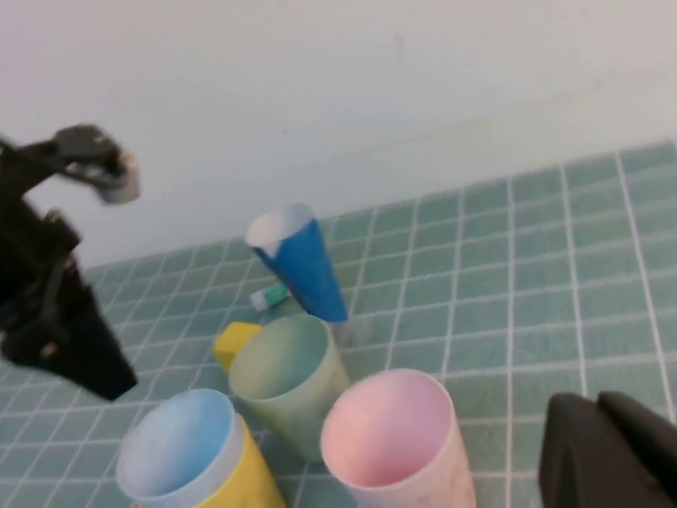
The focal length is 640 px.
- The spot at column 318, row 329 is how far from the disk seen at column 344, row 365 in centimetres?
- I don't see the disk anywhere in the frame.
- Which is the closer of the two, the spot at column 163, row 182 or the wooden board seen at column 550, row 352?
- This photo doesn't show any wooden board.
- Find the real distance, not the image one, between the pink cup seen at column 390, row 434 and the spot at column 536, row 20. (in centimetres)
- 38.1 cm
